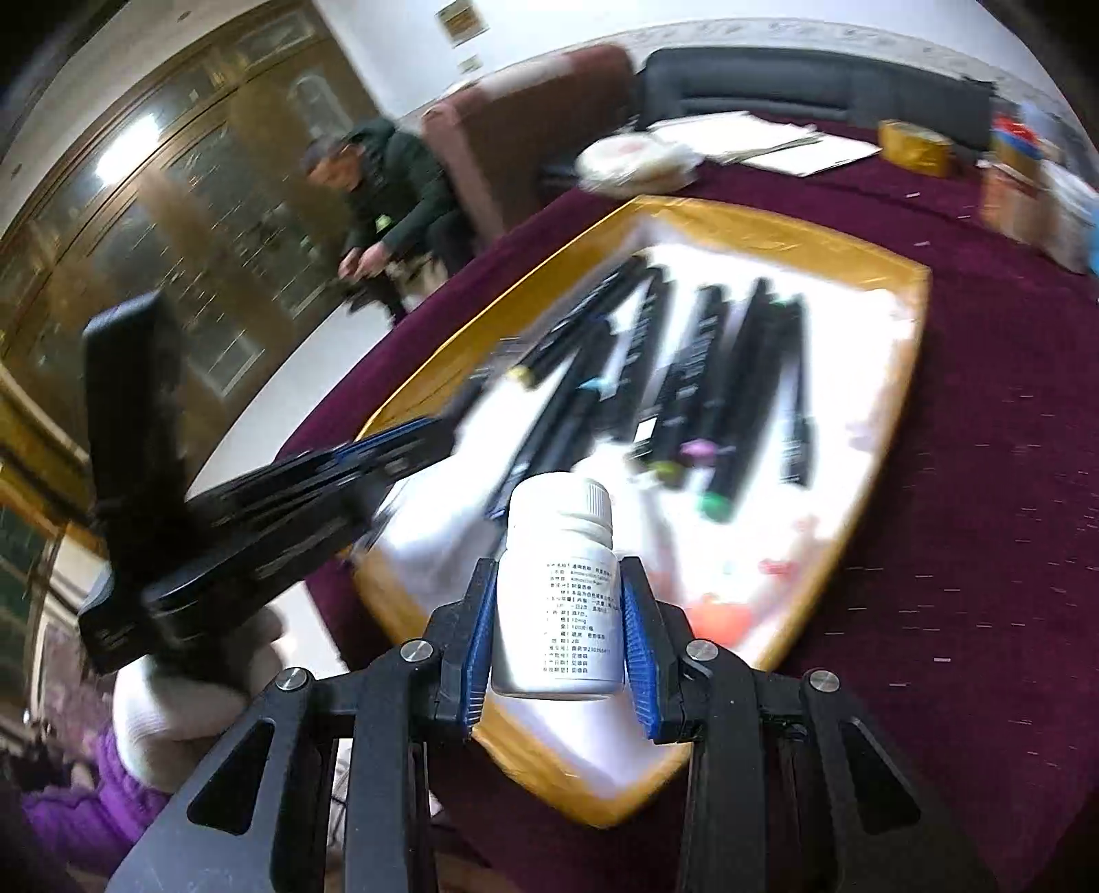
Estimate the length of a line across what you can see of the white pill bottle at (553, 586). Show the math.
True span ~ 3.2 cm
Edge pixels: (496, 586), (621, 586)
Span in pixels = 621 - 496 = 125 px
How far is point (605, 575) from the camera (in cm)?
10.4
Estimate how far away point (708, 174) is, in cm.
35.2
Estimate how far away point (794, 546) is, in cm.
12.4
